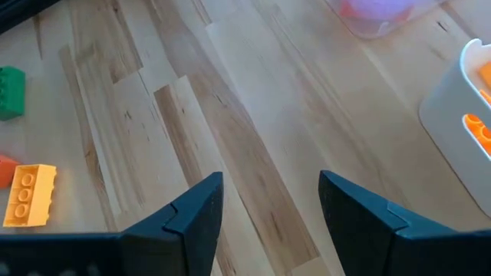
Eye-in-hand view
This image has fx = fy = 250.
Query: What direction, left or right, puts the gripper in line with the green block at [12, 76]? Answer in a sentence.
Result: With the gripper as reference, the green block at [12, 76] sits to the left.
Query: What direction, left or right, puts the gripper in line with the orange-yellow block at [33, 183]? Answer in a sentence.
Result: With the gripper as reference, the orange-yellow block at [33, 183] sits to the left.
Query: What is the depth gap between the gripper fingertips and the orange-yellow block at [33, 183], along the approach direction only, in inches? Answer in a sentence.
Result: Depth-wise, along the approach, the orange-yellow block at [33, 183] lies in front of the fingers by 5.4 in.
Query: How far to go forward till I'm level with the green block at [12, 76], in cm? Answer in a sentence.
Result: The gripper's remaining advance to be level with the green block at [12, 76] is 23.6 cm.
